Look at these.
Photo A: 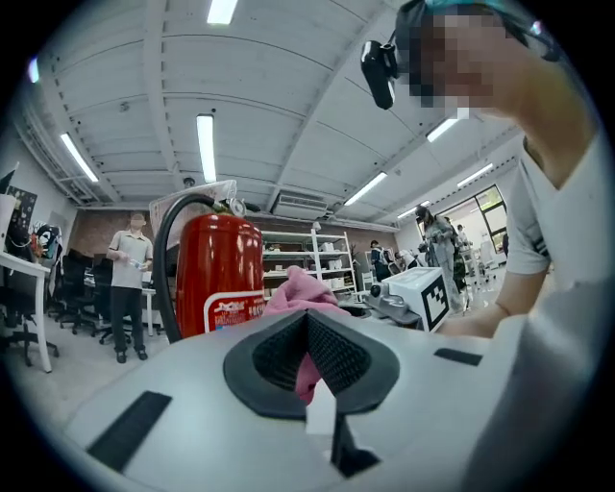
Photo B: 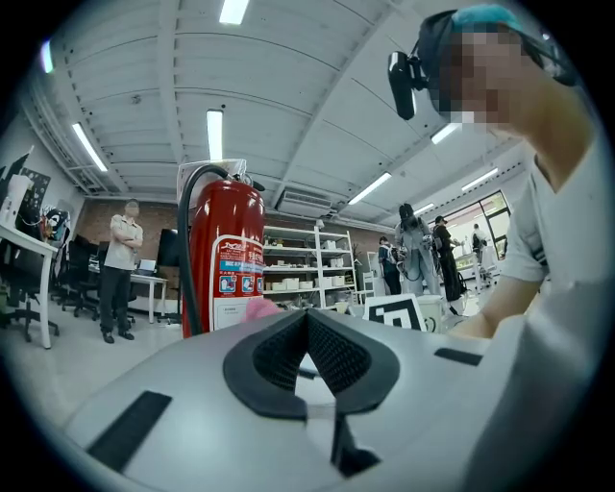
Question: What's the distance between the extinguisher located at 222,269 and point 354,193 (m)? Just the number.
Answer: 4.11

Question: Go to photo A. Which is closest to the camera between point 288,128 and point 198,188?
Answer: point 198,188

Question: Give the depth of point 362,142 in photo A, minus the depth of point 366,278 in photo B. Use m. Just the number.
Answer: -1.77

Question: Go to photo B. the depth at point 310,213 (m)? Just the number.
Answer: 4.09

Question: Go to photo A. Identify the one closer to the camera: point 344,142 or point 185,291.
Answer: point 185,291

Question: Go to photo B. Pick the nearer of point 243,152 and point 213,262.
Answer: point 213,262

